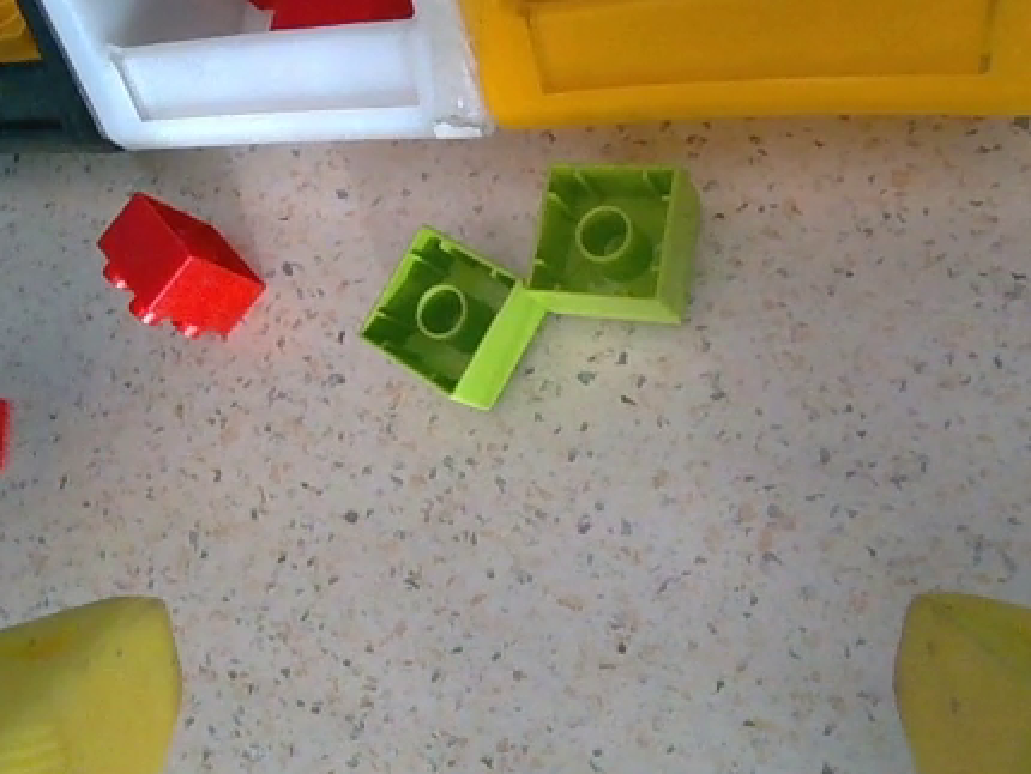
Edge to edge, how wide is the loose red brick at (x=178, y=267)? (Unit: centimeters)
4.4 cm.
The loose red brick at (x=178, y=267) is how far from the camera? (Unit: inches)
9.6 in.
